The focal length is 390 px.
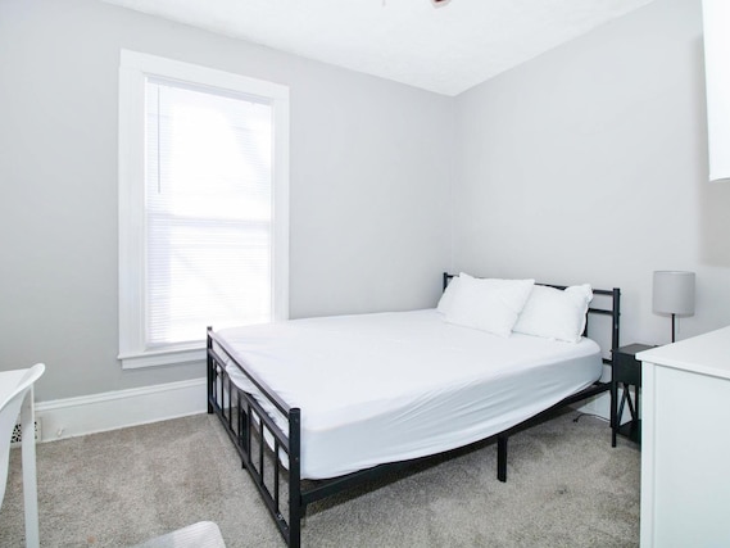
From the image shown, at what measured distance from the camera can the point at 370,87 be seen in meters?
3.38

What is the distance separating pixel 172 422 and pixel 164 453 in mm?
440

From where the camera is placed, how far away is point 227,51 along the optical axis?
2.78m

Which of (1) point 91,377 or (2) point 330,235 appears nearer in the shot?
(1) point 91,377

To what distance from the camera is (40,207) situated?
232 centimetres

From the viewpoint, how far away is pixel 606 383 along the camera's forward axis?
8.25ft

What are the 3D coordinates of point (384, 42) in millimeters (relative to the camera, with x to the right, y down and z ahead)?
(143, -1685, 2842)

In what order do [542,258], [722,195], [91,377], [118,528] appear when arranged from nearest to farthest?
[118,528] → [722,195] → [91,377] → [542,258]

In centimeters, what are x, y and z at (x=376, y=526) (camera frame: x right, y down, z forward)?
(5, 104, 161)

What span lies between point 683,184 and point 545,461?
5.83ft

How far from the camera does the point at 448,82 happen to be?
3500 mm

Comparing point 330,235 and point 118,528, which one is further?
point 330,235

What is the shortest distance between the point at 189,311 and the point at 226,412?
0.75 metres

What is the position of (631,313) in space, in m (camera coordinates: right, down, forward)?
(1.75, 0.26, 2.53)

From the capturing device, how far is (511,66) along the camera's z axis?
3.17 meters

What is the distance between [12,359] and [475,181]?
360 cm

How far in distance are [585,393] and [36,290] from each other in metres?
3.33

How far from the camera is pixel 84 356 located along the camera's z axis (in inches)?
97.4

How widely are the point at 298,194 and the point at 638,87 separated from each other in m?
2.41

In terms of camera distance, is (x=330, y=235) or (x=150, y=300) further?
(x=330, y=235)

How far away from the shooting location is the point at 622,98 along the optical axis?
2520 mm

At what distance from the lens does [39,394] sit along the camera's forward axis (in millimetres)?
2376

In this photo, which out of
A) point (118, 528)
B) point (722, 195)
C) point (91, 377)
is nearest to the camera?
point (118, 528)
